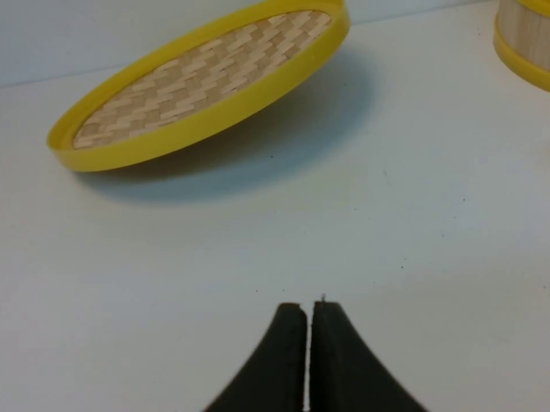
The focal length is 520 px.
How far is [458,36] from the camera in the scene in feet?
1.655

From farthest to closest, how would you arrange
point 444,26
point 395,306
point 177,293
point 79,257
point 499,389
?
point 444,26, point 79,257, point 177,293, point 395,306, point 499,389

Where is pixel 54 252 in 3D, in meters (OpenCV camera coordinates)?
(-0.149, 0.032, 0.357)

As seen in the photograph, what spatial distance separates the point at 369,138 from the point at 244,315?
0.182 meters

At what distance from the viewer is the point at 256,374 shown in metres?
0.084

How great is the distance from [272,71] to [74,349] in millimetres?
197

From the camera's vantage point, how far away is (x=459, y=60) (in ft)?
1.539

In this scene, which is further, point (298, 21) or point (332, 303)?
point (298, 21)

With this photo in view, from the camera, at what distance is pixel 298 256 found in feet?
1.041

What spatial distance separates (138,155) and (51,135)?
121 mm

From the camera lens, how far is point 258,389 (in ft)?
0.260

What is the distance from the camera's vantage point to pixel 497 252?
0.966 ft

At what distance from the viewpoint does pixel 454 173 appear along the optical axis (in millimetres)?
352

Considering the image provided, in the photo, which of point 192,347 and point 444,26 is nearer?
point 192,347

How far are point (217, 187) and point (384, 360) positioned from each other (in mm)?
183

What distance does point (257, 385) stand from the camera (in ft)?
0.264

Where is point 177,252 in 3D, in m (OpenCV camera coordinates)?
(-0.063, 0.030, 0.337)

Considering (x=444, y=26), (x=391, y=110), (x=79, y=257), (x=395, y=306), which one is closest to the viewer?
(x=395, y=306)

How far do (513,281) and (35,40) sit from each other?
1.673ft

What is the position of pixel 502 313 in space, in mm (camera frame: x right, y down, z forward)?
(118, 56, 264)

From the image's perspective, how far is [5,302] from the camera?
1.078ft

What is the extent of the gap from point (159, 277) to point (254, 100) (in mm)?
123

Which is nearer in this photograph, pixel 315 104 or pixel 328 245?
pixel 328 245
